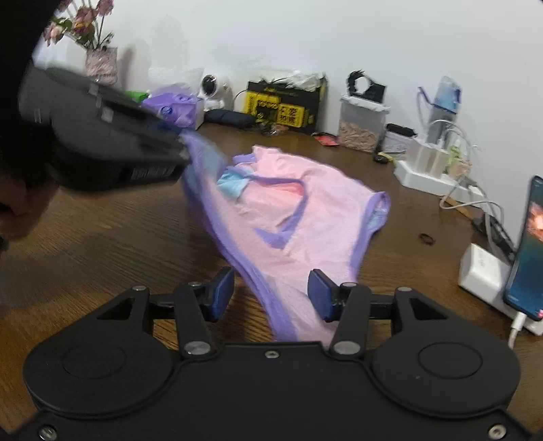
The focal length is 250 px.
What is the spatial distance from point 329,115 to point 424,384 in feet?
2.268

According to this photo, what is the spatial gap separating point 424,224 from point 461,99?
0.449 metres

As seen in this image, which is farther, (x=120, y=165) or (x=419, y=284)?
(x=419, y=284)

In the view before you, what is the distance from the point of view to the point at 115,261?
19.0cm

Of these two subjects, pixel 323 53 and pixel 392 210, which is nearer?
pixel 392 210

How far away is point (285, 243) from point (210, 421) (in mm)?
188

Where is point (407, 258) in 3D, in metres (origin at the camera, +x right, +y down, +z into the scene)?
(0.149, 0.050, 0.249)

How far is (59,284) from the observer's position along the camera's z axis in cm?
15.2

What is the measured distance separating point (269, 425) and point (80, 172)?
9.5 centimetres

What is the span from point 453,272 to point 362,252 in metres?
0.126

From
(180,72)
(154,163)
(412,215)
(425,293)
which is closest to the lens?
(154,163)

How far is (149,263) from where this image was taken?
197mm

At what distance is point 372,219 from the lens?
28.1cm

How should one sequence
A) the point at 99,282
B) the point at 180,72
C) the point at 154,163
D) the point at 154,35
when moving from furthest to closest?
the point at 154,35, the point at 180,72, the point at 99,282, the point at 154,163

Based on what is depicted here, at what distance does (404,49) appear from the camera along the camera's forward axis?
0.484 m

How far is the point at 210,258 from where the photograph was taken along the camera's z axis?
0.709ft

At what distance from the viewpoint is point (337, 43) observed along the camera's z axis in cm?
53.9

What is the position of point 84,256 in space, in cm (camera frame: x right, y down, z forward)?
(-17.4, 4.0, 18.6)

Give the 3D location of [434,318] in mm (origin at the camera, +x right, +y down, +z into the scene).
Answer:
(55, 35, 68)

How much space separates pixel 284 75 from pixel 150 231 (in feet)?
1.829

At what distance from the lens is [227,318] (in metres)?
0.164

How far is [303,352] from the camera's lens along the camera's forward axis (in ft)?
0.182

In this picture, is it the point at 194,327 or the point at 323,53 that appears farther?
the point at 323,53
